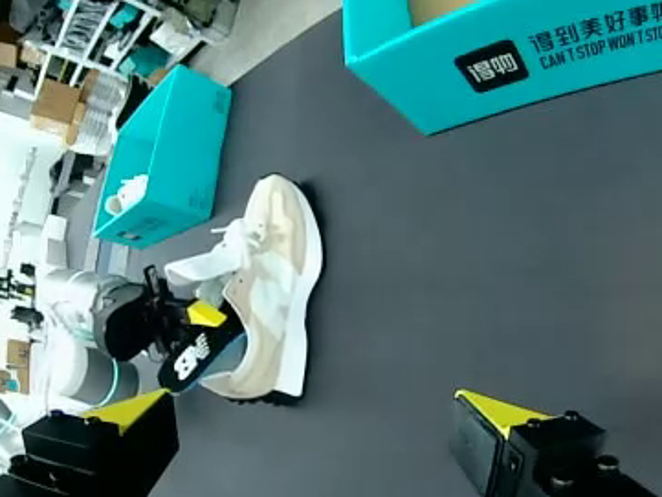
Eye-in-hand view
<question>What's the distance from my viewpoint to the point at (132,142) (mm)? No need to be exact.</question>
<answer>Estimated at 922 millimetres.</answer>
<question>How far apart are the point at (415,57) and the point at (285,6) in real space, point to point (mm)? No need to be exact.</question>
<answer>Roughly 2647 millimetres.</answer>
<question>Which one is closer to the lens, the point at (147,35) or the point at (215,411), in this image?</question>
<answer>Closer: the point at (215,411)</answer>
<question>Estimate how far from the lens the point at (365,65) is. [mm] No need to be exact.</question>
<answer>That's 304 millimetres.</answer>
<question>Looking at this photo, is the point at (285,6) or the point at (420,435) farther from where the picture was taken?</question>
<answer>The point at (285,6) is the more distant one.</answer>
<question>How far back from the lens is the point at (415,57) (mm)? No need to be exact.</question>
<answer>The point at (415,57) sits about 290 millimetres away.</answer>
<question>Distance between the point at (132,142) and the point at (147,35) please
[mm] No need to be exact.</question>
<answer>I'd say 3193 millimetres.</answer>
